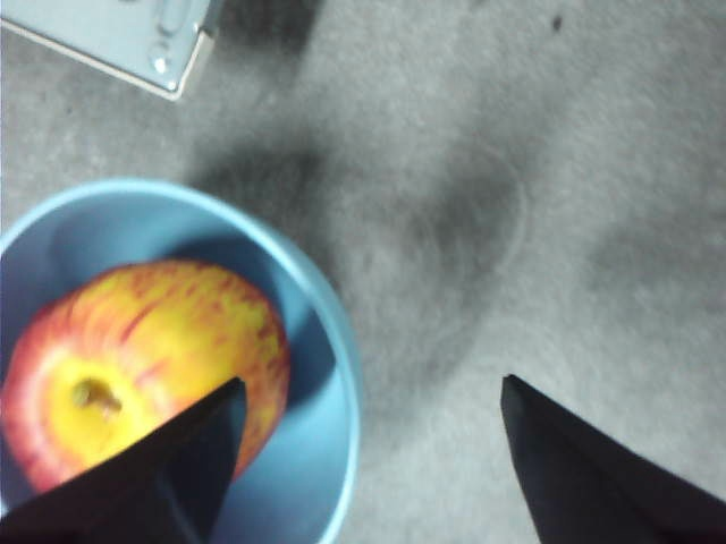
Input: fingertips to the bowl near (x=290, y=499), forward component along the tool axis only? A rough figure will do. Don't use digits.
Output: Nineteen millimetres.
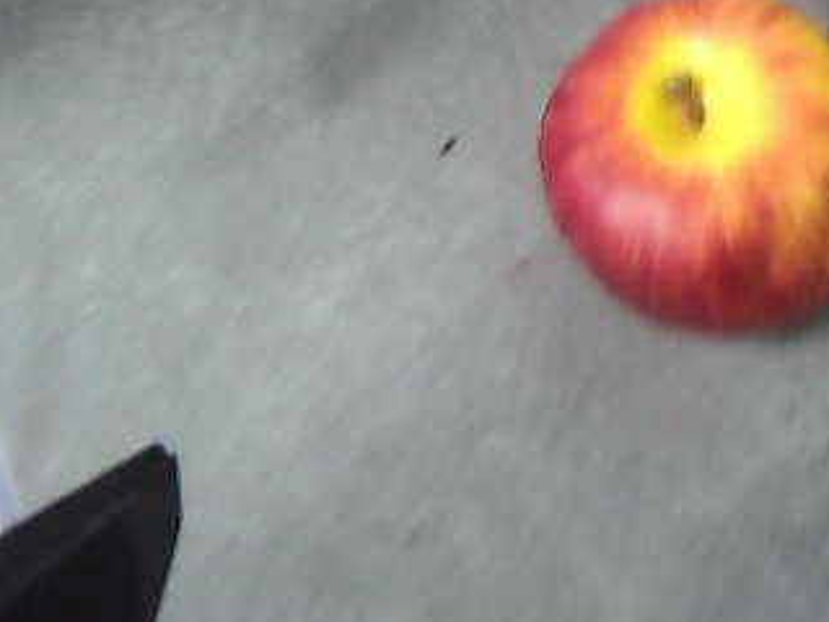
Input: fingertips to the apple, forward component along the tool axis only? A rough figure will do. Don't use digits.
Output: One hundred seventeen millimetres.
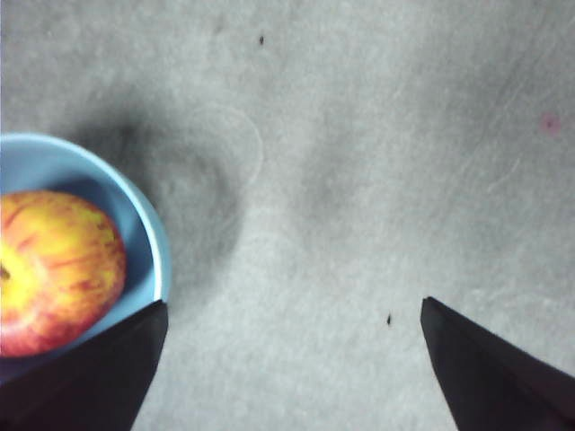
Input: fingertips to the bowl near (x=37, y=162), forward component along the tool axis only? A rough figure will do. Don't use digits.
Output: Eighty-nine millimetres.
